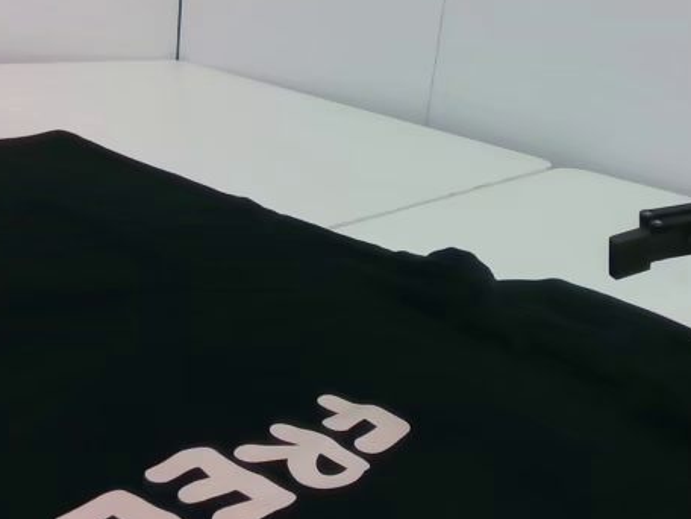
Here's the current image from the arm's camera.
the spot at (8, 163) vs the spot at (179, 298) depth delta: 19.3 centimeters
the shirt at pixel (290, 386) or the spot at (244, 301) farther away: The spot at (244, 301)
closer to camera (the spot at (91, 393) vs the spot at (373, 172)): The spot at (91, 393)
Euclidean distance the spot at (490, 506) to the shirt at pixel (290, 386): 11.0 centimeters
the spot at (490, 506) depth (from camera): 33.7 centimeters
